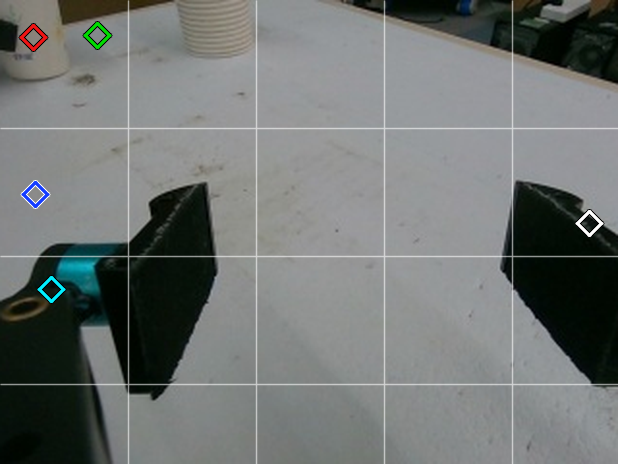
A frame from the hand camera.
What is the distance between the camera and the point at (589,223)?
That's 0.082 meters.
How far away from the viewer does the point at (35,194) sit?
The point at (35,194) sits about 0.273 meters away.
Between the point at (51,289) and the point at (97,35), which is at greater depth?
It's the point at (97,35).
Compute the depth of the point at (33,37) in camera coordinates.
The depth is 0.381 meters.
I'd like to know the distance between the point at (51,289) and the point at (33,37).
Around 0.408 meters, point to point.
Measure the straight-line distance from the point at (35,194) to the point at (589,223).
Best guess: 0.300 meters.
